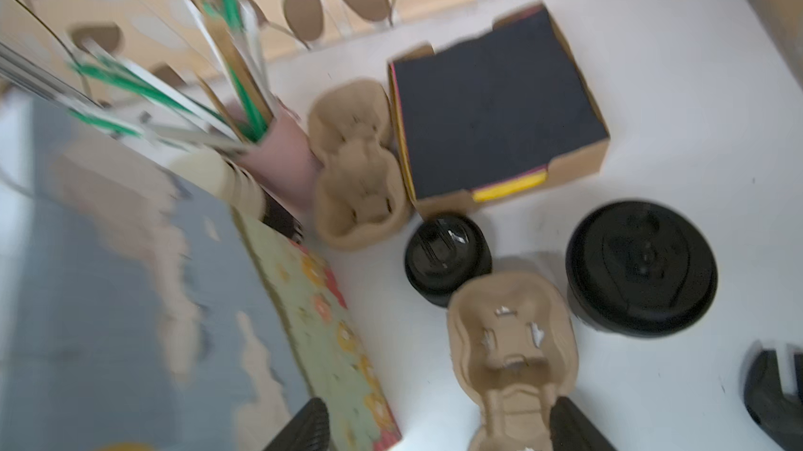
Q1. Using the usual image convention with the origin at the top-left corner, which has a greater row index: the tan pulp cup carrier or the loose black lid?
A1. the tan pulp cup carrier

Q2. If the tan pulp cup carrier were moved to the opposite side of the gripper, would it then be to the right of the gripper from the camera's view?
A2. no

